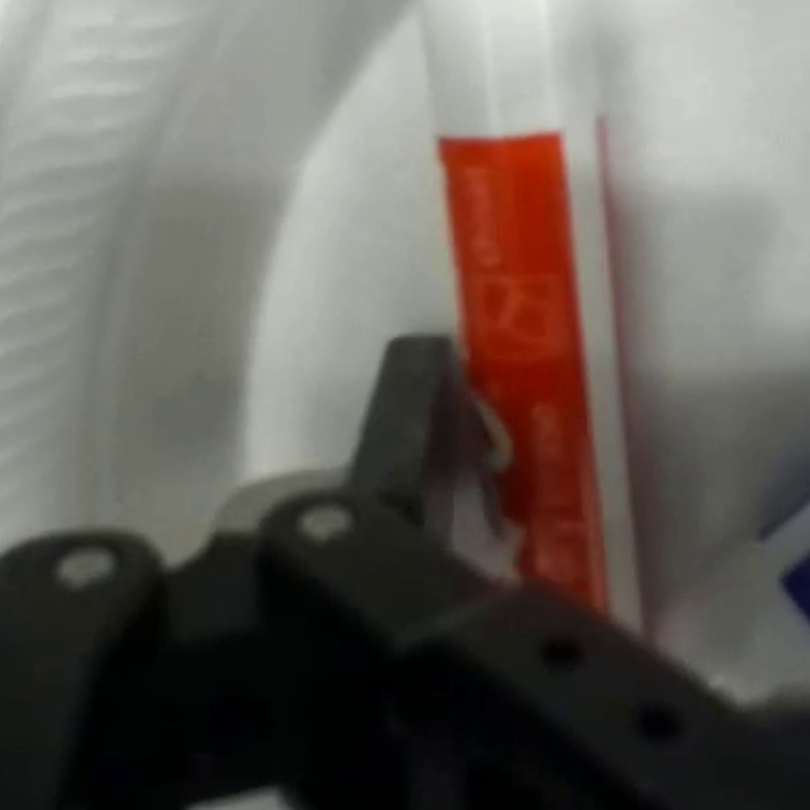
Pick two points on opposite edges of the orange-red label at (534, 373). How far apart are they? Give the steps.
Physical size ≈ 1.2 cm
Edge pixels: (470, 380), (584, 368)
Size in the image = sqrt((584 - 470)^2 + (380 - 368)^2) = 115 px
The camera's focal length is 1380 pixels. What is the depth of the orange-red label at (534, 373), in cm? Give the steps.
Depth = focal length * physical size / size in the image = 1380 * 1.2 / 115 = 14.4 cm
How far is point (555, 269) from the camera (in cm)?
14.7
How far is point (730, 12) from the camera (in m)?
0.153
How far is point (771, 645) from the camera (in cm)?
16.6
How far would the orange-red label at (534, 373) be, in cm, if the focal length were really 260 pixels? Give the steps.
Depth = focal length * physical size / size in the image = 260 * 1.2 / 115 = 2.7 cm
